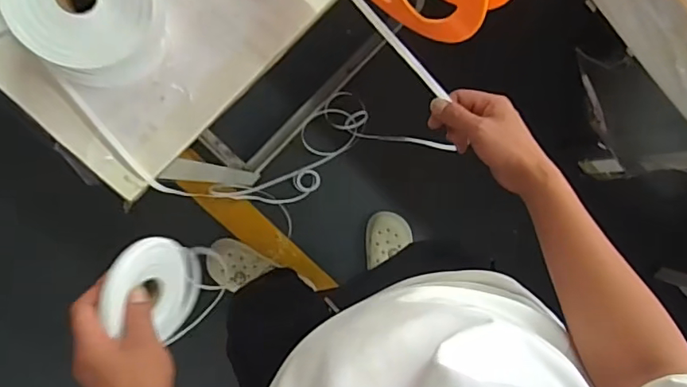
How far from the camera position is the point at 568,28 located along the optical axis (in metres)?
1.28

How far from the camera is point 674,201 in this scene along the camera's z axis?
3.937 ft

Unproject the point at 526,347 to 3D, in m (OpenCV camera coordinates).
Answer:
(0.140, 0.118, 0.377)

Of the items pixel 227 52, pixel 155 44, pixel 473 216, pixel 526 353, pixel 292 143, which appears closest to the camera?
pixel 526 353

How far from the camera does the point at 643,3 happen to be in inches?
25.03

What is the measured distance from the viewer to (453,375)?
0.969ft

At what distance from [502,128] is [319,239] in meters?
1.04

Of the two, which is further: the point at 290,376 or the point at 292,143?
the point at 292,143

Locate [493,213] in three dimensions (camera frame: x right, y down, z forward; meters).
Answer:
(0.293, 0.038, 0.987)

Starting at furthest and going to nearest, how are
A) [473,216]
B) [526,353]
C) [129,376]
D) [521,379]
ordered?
1. [473,216]
2. [129,376]
3. [526,353]
4. [521,379]

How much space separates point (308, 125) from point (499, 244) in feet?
1.82

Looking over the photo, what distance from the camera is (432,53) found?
1.69 m

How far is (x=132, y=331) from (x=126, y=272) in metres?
0.05

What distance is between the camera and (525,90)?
4.871 feet

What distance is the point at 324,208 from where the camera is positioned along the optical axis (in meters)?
1.48

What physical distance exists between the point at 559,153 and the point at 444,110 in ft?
3.24

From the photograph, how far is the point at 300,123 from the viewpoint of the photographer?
127.5cm

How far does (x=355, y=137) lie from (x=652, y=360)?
3.149ft

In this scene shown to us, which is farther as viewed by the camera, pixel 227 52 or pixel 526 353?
pixel 227 52

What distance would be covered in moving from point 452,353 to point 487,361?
0.090 feet

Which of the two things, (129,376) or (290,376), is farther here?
(129,376)

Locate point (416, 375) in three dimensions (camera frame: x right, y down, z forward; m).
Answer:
(0.047, 0.117, 0.327)

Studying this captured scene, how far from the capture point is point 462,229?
1.03 meters
